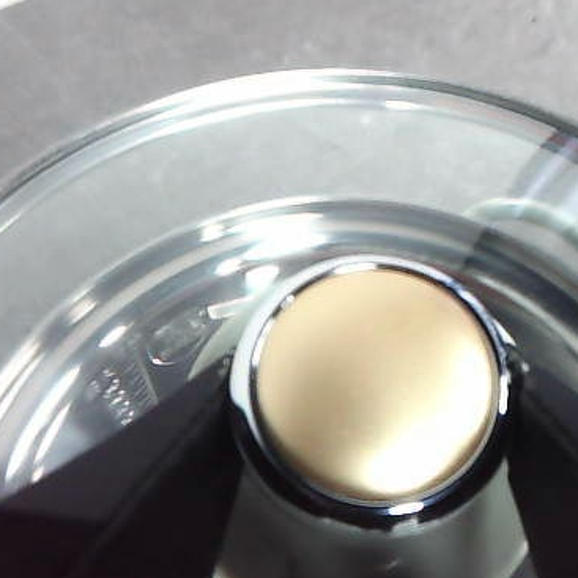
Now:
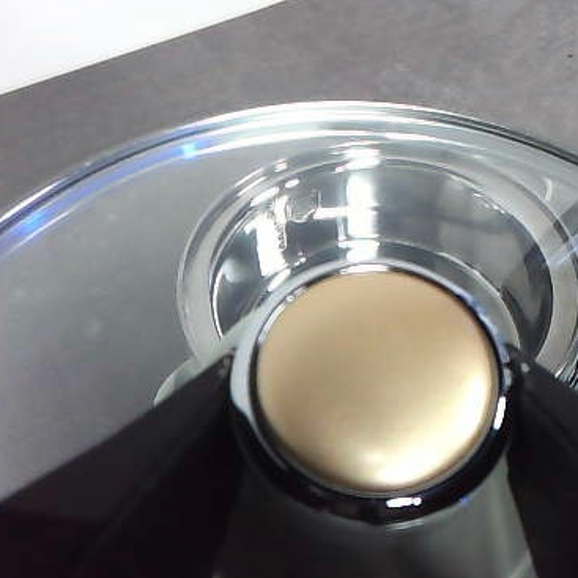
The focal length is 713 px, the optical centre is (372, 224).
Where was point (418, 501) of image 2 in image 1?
moved
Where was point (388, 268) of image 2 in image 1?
moved
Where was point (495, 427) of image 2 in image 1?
moved
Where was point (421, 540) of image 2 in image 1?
moved
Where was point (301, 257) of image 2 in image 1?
out of view
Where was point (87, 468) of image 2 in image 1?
on the gripper
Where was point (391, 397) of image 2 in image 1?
moved
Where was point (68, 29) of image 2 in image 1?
out of view
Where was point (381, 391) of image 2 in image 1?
moved
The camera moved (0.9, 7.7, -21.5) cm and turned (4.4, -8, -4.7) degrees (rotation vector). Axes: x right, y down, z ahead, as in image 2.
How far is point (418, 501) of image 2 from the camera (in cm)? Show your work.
Same point in image 1: it moved, so can't triangulate
Depth ~ 9.3 cm
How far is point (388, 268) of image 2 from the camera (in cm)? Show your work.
Same point in image 1: it moved, so can't triangulate
Depth ~ 11.7 cm
